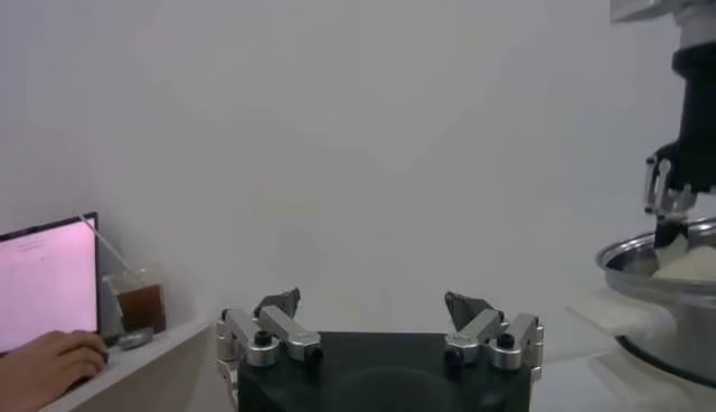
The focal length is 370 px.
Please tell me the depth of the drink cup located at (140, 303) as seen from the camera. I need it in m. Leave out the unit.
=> 0.649
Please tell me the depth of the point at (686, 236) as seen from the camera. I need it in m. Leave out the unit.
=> 0.320
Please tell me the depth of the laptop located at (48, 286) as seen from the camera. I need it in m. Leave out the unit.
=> 0.696
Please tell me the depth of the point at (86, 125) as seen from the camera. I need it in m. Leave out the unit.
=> 0.736
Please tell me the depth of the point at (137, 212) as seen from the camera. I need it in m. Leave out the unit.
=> 0.730
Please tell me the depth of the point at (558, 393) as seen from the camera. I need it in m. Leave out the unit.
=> 0.530
